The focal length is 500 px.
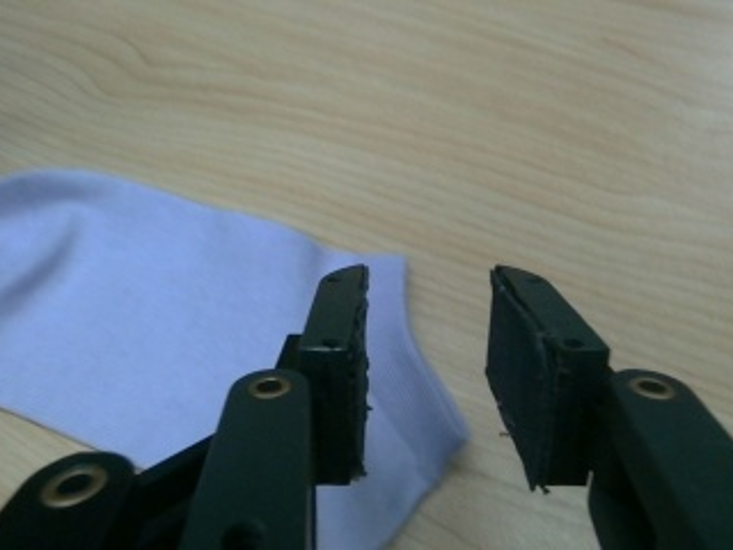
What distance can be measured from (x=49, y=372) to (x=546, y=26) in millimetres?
254

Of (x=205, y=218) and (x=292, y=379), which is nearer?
(x=292, y=379)

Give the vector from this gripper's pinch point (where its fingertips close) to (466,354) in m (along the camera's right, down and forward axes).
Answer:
(0.017, 0.017, 0.037)

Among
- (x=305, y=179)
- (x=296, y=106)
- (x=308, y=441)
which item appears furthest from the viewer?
(x=296, y=106)

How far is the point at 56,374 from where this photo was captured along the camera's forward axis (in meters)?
0.149

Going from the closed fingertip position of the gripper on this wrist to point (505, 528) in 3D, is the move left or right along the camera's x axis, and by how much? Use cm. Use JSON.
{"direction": "right", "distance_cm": 2.1}

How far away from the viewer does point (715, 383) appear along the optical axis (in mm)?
140

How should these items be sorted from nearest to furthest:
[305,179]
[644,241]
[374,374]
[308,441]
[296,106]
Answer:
1. [308,441]
2. [374,374]
3. [644,241]
4. [305,179]
5. [296,106]

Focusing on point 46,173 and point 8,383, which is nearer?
point 8,383

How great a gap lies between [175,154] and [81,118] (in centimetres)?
5.1

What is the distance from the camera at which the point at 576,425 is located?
0.239ft

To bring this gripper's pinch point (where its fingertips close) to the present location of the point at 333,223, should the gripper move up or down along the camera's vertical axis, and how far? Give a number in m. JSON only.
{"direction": "up", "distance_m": 0.025}

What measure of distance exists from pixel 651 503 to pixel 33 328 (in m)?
0.170

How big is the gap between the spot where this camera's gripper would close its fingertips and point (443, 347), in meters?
0.043

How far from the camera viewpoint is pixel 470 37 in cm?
23.7

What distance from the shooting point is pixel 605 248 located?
0.168m

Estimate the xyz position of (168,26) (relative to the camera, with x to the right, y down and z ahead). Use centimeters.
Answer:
(-9.8, -12.4, 25.0)

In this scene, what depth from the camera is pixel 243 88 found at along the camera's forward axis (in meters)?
0.222

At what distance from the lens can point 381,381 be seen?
0.474 feet

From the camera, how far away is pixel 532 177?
0.187m

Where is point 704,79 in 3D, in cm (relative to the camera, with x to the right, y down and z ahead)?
(15.2, -8.8, 21.6)

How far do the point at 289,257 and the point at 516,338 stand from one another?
100 millimetres

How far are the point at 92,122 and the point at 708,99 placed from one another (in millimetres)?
263

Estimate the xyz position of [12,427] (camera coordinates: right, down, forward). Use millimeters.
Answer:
(-99, 43, 143)

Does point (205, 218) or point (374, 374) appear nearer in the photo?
point (374, 374)

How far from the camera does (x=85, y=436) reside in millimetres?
139

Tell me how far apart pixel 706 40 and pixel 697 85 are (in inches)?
1.50
